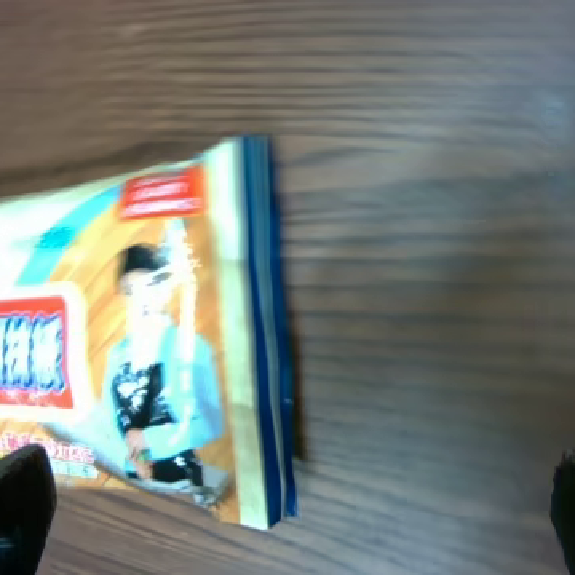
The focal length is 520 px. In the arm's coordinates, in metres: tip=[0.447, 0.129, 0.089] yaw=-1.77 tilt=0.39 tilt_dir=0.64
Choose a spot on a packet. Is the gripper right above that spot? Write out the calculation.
Packet: at (69, 326)
Where the gripper would land: (381, 340)
Gap right in the picture ≈ -0.103 m
Gap up in the picture ≈ 0.005 m
Picture right, in the arm's axes = (cos(yaw), sin(yaw)) = (cos(-1.77), sin(-1.77)) = (-0.198, -0.980)
Picture up, in the arm's axes = (-sin(yaw), cos(yaw)) = (0.980, -0.198)
Move = gap right * picture right + gap up * picture up = -0.103 * (-0.198, -0.980) + 0.005 * (0.980, -0.198) = (0.025, 0.100) m
New position = tip + move = (0.447, 0.129) + (0.025, 0.100) = (0.472, 0.229) m
Distance to move = sqrt(0.025^2 + 0.100^2) = 0.103 m
Lined up (within 0.02 m)? 0.103 >= 0.02, so no
